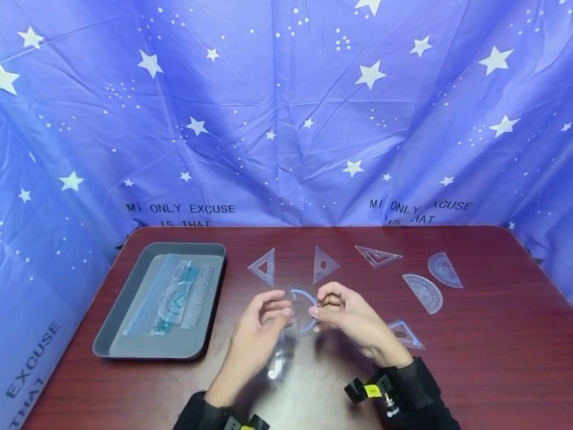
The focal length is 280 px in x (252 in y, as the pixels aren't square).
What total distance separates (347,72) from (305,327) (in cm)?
48.7

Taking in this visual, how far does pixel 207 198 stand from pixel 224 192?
1.90 inches

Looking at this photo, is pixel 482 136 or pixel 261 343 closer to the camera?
pixel 261 343

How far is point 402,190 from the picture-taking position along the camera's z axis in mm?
680

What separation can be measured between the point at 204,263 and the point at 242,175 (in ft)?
0.796

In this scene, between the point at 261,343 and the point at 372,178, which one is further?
the point at 372,178

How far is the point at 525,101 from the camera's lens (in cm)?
48.3

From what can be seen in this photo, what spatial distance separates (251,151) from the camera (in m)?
0.587

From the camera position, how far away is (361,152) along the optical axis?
23.75 inches

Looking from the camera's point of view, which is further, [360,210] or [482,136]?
[360,210]

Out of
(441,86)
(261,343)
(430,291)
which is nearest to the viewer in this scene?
(261,343)

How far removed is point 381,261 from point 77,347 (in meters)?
0.636

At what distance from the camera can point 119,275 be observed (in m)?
0.621

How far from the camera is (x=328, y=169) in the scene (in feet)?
2.070

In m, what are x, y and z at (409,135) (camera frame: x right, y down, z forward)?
(0.257, -0.185, 0.584)

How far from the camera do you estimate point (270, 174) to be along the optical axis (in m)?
0.634

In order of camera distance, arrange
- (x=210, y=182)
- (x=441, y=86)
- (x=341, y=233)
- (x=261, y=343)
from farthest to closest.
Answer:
1. (x=341, y=233)
2. (x=210, y=182)
3. (x=441, y=86)
4. (x=261, y=343)

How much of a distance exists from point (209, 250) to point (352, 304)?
0.394 metres

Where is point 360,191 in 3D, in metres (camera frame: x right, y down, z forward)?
(0.181, -0.064, 0.682)

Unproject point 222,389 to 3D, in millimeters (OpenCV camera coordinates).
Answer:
(-78, 237, 348)

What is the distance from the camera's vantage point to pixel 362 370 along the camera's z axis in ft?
1.579

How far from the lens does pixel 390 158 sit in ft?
2.101

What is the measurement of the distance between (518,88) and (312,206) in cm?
46.1
